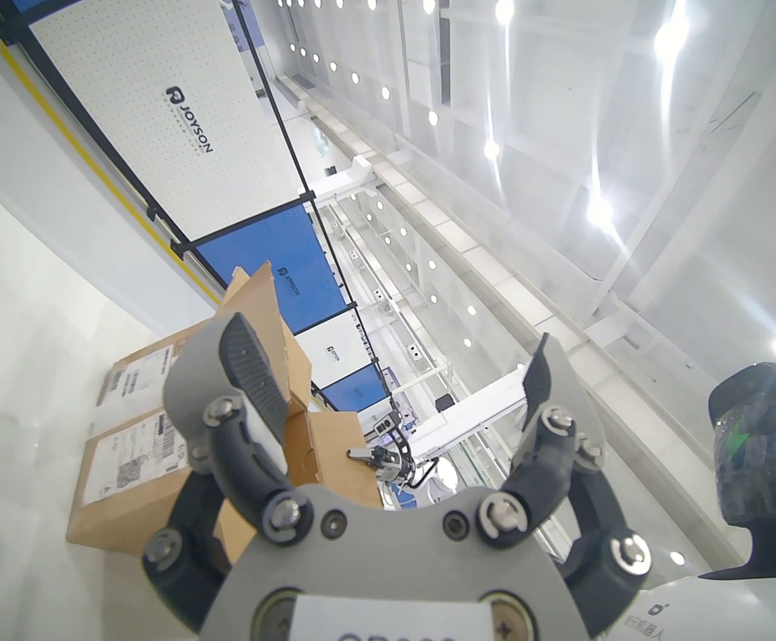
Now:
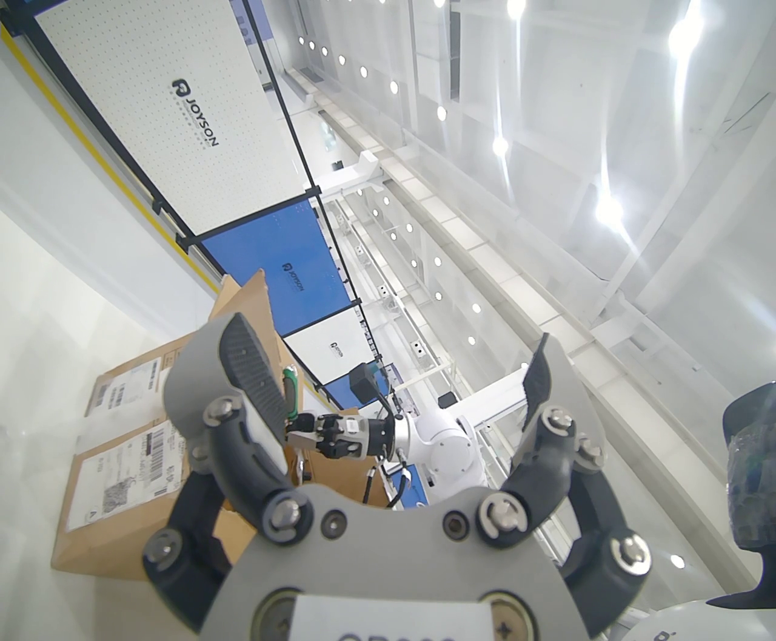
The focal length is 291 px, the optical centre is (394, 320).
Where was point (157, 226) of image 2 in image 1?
[152, 233]
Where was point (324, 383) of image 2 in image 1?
[320, 388]
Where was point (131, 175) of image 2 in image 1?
[126, 181]
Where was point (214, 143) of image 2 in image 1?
[209, 149]
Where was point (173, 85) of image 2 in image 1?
[167, 92]
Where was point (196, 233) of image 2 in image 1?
[191, 239]
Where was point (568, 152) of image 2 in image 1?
[558, 154]
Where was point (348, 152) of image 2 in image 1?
[341, 157]
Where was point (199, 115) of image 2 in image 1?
[193, 122]
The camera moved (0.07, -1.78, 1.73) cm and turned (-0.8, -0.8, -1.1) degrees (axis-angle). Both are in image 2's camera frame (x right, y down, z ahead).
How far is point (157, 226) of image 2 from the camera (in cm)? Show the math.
Match in image 1: (152, 233)
Lens distortion: too large to triangulate
Depth: about 199.7 cm
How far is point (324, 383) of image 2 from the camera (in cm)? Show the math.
Match in image 1: (320, 388)
Lens distortion: small
With the camera's turn undone = (320, 388) rotated by (0.8, 0.8, 1.1) degrees = (323, 382)
Disparity in x = 323 - 324 = -1 px, too small to triangulate
Depth: about 444.0 cm
